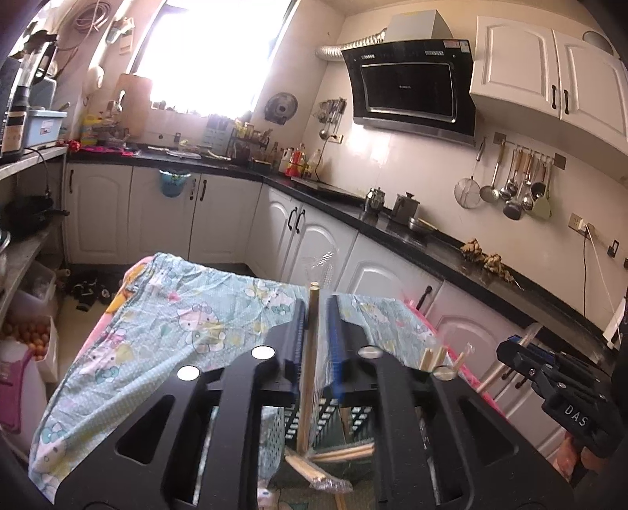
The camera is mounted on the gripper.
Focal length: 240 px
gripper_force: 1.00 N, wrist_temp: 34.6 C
How much distance lies between the strainer seen at (468,193) and the range hood seen at (412,86), point to point?
0.68 m.
In terms of depth, which comes first from the camera: the point at (231,150) or the range hood seen at (412,86)?
The range hood seen at (412,86).
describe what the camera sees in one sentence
A wide-angle view of a kitchen with white cabinets and dark countertops, with a black two-jaw gripper in front of a basket of sticks on a cloth-covered table.
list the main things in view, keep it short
gripper, chopsticks, basket, patterned tablecloth, cabinets, range hood, hanging utensils, window
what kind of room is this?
It's a home kitchen.
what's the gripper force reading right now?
The gripper force reads 1.00 N.
